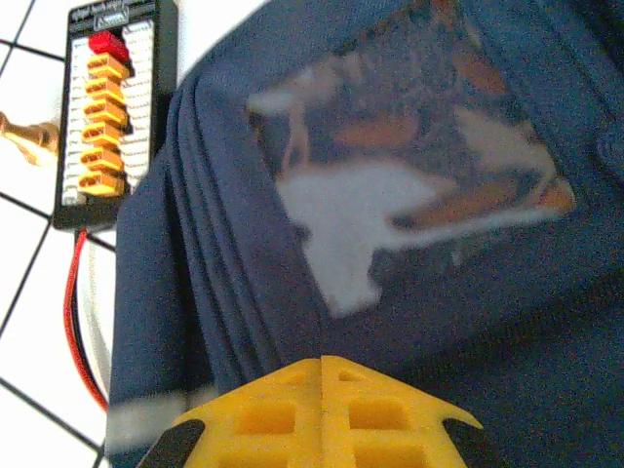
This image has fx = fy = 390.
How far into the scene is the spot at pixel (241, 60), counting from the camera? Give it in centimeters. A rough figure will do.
20 centimeters
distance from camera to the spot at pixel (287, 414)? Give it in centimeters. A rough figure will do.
7 centimeters
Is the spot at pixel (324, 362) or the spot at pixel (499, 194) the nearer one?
the spot at pixel (324, 362)
